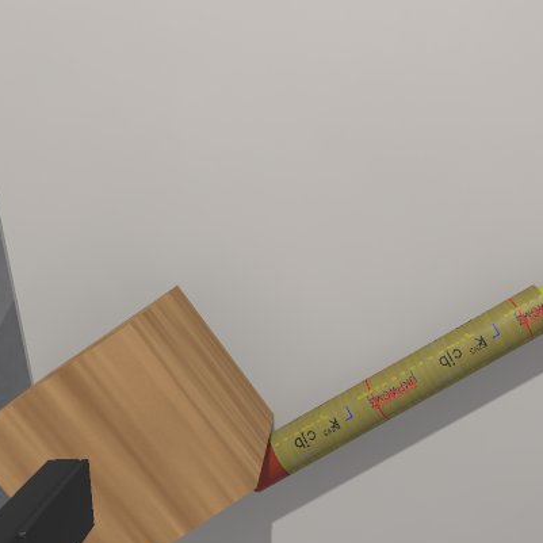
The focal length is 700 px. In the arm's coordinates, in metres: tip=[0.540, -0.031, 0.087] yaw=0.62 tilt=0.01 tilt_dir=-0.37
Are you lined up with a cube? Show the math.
Cube: at (137, 433)
Spot straight below the gripper: (340, 326)
Offset right in the picture ~ -0.057 m
Offset up in the picture ~ -0.016 m
Picture right, in the arm's axes = (cos(yaw), sin(yaw)) = (cos(0.62), sin(0.62)) = (0.814, 0.581)
Picture up, in the arm's axes = (-sin(yaw), cos(yaw)) = (-0.581, 0.814)
Move = offset right * picture right + offset up * picture up = -0.057 * (0.814, 0.581) + (-0.016) * (-0.581, 0.814) = (-0.037, -0.046) m
Target = tip + move = (0.540, -0.031) + (-0.037, -0.046) = (0.503, -0.077) m
Distance to move = sqrt((-0.037)**2 + (-0.046)**2) = 0.059 m
Lined up (within 0.02 m)? 0.059 >= 0.02, so no
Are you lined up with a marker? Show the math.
Marker: at (420, 375)
Spot straight below the gripper: (340, 326)
Offset right in the picture ~ 0.027 m
Offset up in the picture ~ -0.013 m
Picture right, in the arm's axes = (cos(yaw), sin(yaw)) = (cos(0.62), sin(0.62)) = (0.814, 0.581)
Picture up, in the arm's axes = (-sin(yaw), cos(yaw)) = (-0.581, 0.814)
Move = offset right * picture right + offset up * picture up = 0.027 * (0.814, 0.581) + (-0.013) * (-0.581, 0.814) = (0.030, 0.005) m
Target = tip + move = (0.540, -0.031) + (0.030, 0.005) = (0.570, -0.026) m
Distance to move = sqrt(0.030**2 + 0.005**2) = 0.030 m
Lined up (within 0.02 m)? 0.030 >= 0.02, so no
